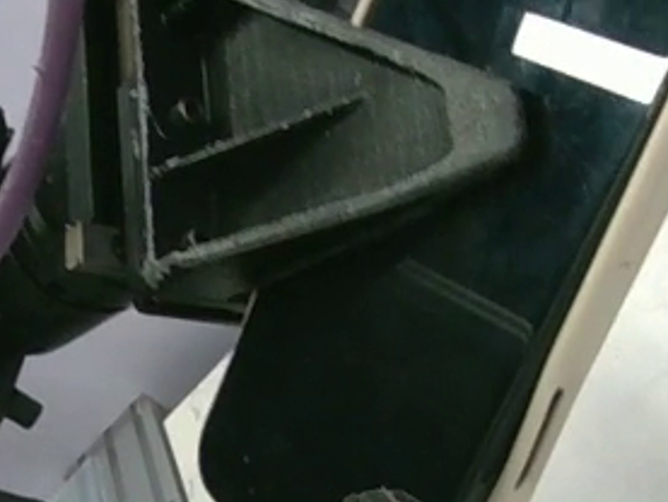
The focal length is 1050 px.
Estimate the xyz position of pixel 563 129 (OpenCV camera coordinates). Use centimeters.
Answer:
(3.5, -1.9, 17.8)

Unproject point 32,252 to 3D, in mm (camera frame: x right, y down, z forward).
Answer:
(-82, 0, 277)

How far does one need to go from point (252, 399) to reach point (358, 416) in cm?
3.2

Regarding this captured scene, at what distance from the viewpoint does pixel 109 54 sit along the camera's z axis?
242 millimetres

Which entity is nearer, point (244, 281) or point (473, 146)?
point (473, 146)

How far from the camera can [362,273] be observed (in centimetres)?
20.5

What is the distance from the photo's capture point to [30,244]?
0.277 m

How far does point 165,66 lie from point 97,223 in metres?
0.037

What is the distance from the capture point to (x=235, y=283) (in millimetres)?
219

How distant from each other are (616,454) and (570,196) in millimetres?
281

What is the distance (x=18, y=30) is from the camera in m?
0.660

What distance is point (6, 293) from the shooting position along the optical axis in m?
0.297

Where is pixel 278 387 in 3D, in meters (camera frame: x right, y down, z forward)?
(-0.012, 0.028, 0.216)

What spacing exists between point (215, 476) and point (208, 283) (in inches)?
1.73

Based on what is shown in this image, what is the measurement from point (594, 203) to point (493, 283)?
2.1 centimetres

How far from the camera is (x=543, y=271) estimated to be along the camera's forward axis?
0.578 ft

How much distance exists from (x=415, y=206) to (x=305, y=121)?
30 millimetres

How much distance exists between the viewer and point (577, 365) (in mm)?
178

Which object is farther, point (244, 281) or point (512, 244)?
point (244, 281)

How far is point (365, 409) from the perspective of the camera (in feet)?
0.650
